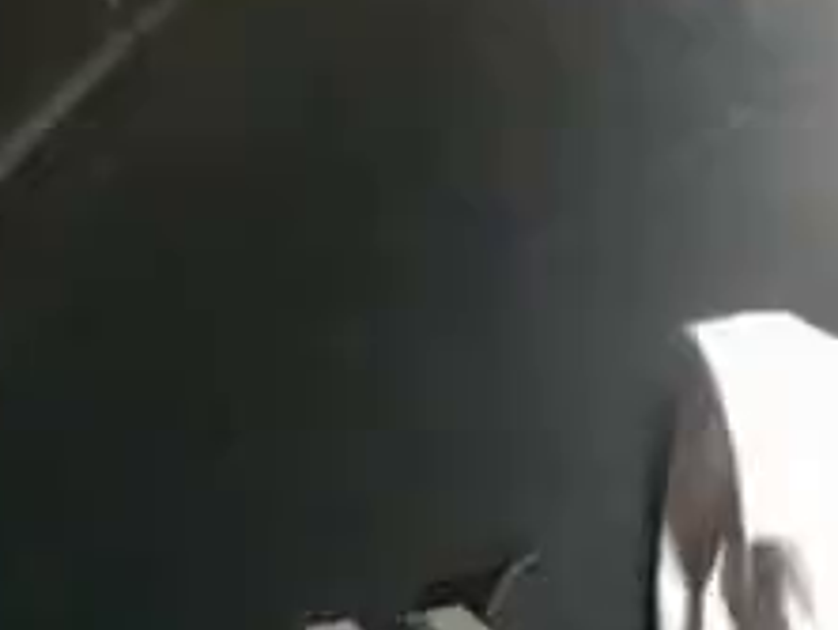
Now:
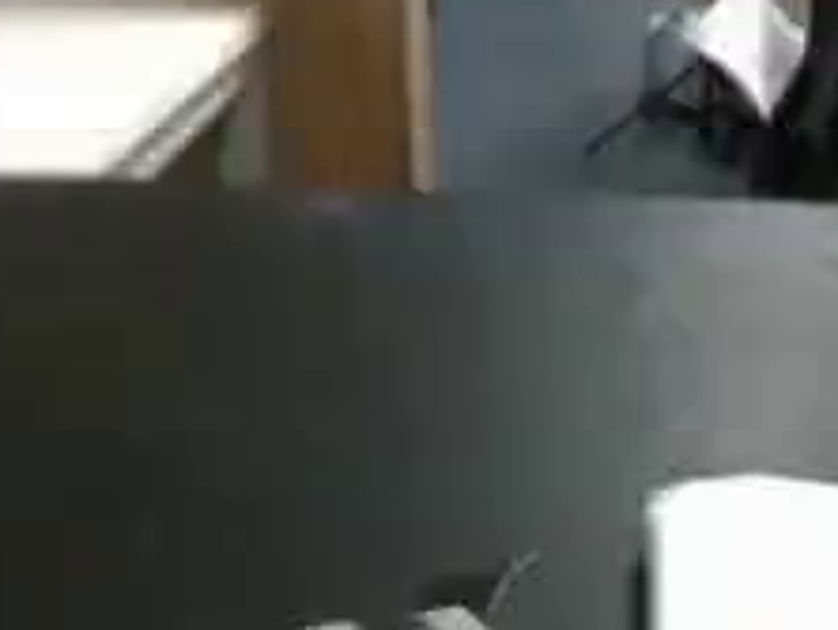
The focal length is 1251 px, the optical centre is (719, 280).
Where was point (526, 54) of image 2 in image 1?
out of view
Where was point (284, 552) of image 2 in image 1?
[653, 297]
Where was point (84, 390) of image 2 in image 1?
[411, 131]
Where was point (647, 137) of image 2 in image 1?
out of view
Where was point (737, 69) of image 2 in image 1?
out of view
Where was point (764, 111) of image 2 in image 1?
out of view
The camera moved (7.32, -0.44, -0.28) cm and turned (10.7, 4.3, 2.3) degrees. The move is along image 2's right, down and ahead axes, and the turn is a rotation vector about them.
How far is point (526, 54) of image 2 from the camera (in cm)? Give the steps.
In image 1: out of view, so can't triangulate
Depth ≈ 461.0 cm
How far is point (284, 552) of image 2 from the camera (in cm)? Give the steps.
In image 1: (653, 297)
Lens distortion: small
Corrected for the turn = (653, 297) rotated by (-10.7, -4.3, -2.3) degrees = (561, 540)
Disparity in x = 561 − 284 = 277 px
Pixels from centre = 561 − 719 = -158 px
Depth = (focal length × move right − pixels from centre × move ahead) / disparity = (1251 × 7.32 − (-158) × (-0.28)) / 277 = (9157.32 − 44.24) / 277 = 9113.08 / 277 = 32.9 cm
